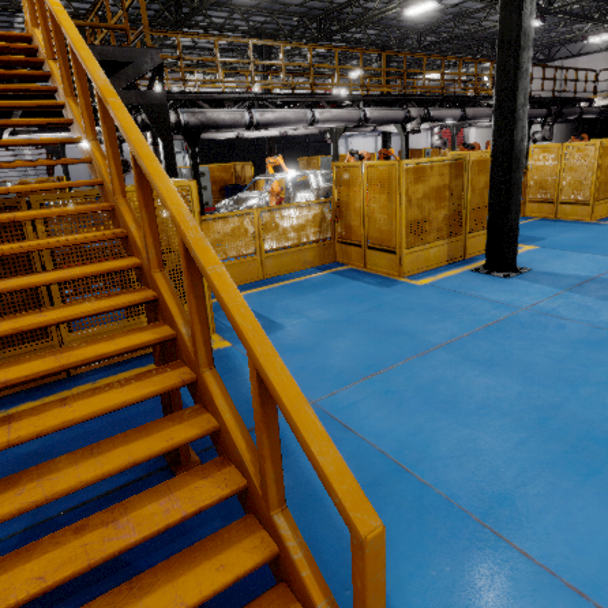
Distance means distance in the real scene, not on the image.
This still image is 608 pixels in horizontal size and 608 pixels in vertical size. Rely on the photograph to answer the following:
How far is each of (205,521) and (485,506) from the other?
202 centimetres

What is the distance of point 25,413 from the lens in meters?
2.47

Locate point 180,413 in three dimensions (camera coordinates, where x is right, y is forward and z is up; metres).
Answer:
(-0.77, 2.74, -0.67)

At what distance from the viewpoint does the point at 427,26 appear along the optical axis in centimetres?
2502

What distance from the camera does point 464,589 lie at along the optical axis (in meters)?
2.67

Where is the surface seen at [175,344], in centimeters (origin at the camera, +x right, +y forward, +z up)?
(-90, 303, -27)

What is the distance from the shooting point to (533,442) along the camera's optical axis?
12.6 feet

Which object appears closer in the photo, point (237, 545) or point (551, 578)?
point (237, 545)

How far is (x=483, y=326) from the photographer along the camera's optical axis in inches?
244

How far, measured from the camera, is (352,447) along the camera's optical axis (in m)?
3.91

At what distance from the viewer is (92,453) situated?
2426 millimetres

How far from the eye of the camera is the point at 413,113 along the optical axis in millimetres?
14522

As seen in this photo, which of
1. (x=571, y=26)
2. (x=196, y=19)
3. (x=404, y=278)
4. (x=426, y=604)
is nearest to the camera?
(x=426, y=604)

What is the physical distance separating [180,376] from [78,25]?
5853 millimetres

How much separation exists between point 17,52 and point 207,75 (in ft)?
104

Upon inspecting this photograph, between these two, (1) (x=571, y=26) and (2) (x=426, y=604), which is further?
(1) (x=571, y=26)

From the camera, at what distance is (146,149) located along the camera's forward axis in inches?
109

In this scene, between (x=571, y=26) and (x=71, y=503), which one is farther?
(x=571, y=26)

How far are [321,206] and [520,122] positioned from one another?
4111 mm

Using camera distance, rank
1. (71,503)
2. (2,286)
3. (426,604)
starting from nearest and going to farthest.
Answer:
(426,604) → (2,286) → (71,503)

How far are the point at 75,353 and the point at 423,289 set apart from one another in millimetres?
6310

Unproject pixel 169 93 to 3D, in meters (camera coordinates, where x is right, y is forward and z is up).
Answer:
(-3.33, 10.42, 5.23)

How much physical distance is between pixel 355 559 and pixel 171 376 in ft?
5.24
